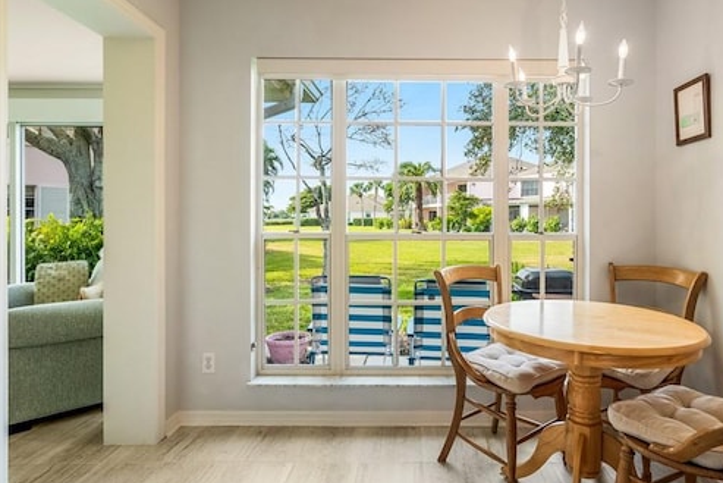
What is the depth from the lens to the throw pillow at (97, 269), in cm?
358.1
